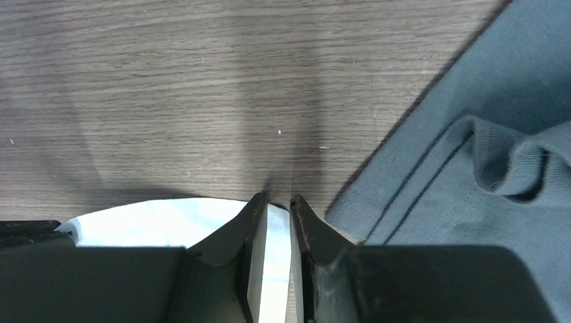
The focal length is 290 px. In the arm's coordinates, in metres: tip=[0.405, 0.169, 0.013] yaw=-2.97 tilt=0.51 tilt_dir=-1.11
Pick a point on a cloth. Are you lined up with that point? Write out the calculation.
Cloth: pixel (161, 222)
Going straight down, the gripper lands at: (276, 198)
Error right in the image ~ -0.067 m
Error up in the image ~ -0.020 m
Image right, in the arm's axes = (cos(yaw), sin(yaw)) = (cos(-2.97), sin(-2.97)) = (-0.985, -0.171)
Image up, in the arm's axes = (-sin(yaw), cos(yaw)) = (0.171, -0.985)
Move = error right * image right + error up * image up = -0.067 * (-0.985, -0.171) + (-0.020) * (0.171, -0.985) = (0.063, 0.031) m
Target = tip + move = (0.405, 0.169) + (0.063, 0.031) = (0.468, 0.200) m
Distance to move = sqrt(0.063**2 + 0.031**2) = 0.070 m
Lined up (within 0.02 m)? 0.070 >= 0.02, so no
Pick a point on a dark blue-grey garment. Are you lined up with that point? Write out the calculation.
Dark blue-grey garment: pixel (462, 183)
Going straight down, the gripper lands at: (276, 198)
Error right in the image ~ 0.083 m
Error up in the image ~ 0.018 m
Image right, in the arm's axes = (cos(yaw), sin(yaw)) = (cos(-2.97), sin(-2.97)) = (-0.985, -0.171)
Image up, in the arm's axes = (-sin(yaw), cos(yaw)) = (0.171, -0.985)
Move = error right * image right + error up * image up = 0.083 * (-0.985, -0.171) + 0.018 * (0.171, -0.985) = (-0.079, -0.032) m
Target = tip + move = (0.405, 0.169) + (-0.079, -0.032) = (0.326, 0.137) m
Distance to move = sqrt((-0.079)**2 + (-0.032)**2) = 0.085 m
Lined up (within 0.02 m)? 0.085 >= 0.02, so no
